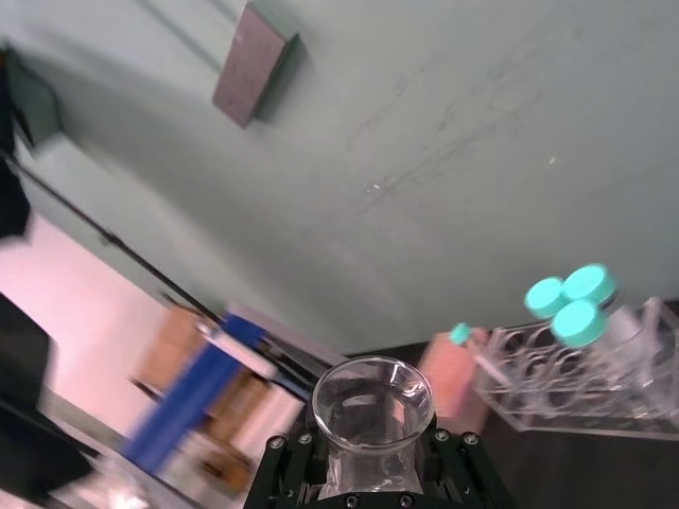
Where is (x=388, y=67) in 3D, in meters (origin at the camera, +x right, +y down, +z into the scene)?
(0.082, -0.309, 0.684)

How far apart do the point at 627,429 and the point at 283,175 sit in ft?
2.83

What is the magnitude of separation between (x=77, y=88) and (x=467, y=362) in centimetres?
141.7

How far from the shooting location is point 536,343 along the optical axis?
47.9 centimetres

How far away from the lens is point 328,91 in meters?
0.79

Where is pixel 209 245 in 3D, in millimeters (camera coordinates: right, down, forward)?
(-491, -37, 1588)

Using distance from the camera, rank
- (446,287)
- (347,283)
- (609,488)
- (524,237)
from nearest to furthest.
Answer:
(609,488), (524,237), (446,287), (347,283)

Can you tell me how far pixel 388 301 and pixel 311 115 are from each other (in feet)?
1.85

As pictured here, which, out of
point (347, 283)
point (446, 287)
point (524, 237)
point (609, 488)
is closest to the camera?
point (609, 488)

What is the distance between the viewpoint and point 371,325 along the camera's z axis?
51.98 inches

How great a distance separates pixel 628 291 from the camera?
2.386ft

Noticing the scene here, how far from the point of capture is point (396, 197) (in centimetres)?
88.2

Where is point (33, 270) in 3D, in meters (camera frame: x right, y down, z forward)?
(-1.312, 0.068, 1.778)

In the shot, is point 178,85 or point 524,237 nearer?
point 524,237

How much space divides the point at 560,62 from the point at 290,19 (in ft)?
1.46

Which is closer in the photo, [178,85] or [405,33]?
[405,33]

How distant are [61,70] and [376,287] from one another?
117.1 centimetres

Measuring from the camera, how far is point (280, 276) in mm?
1432

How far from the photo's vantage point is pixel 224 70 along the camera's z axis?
0.87 meters

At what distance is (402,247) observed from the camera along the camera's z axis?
3.223 feet

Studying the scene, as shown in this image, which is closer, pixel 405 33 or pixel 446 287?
pixel 405 33

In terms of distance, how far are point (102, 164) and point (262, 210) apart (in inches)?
32.90

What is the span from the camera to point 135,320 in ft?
6.38
